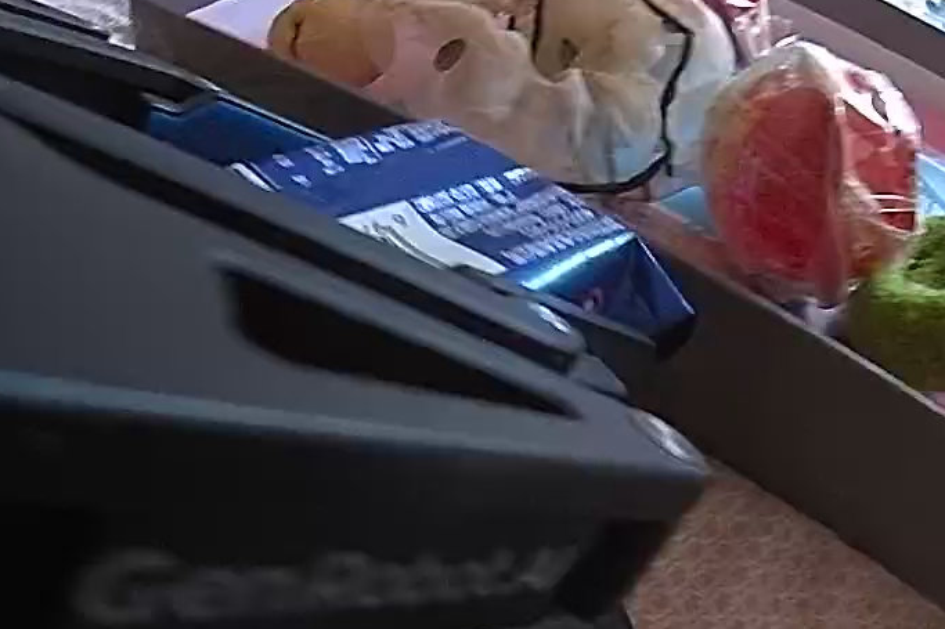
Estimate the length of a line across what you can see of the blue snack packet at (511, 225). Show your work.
Physical size ~ 6.3 cm
Endpoints: (321, 141), (691, 306)
Size in pixels = sqrt((691 - 321)**2 + (306 - 141)**2) = 405 px
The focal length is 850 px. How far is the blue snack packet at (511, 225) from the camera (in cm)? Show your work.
Depth = focal length * physical size / size in pixels = 850 * 6.3 / 405 = 13.2 cm
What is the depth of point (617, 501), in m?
0.053
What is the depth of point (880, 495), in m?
0.137
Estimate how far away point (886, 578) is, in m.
0.143
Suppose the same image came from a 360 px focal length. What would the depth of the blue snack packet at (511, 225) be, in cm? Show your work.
Depth = focal length * physical size / size in pixels = 360 * 6.3 / 405 = 5.6 cm
